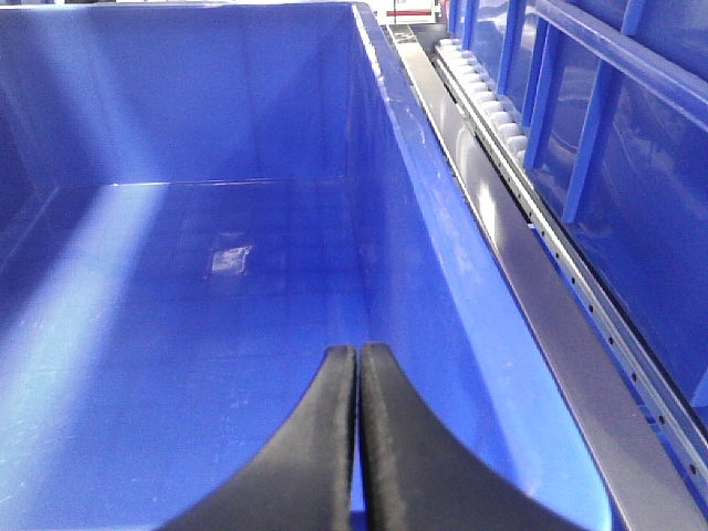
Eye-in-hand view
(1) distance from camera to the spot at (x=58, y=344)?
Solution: Around 37.5 cm.
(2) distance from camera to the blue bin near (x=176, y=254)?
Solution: Around 46.0 cm.
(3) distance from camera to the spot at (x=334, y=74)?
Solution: Around 50.2 cm.
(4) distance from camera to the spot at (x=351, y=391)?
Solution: Around 9.5 cm.
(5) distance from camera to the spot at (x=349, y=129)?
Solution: Around 49.5 cm.
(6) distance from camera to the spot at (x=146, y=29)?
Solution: Around 47.1 cm.
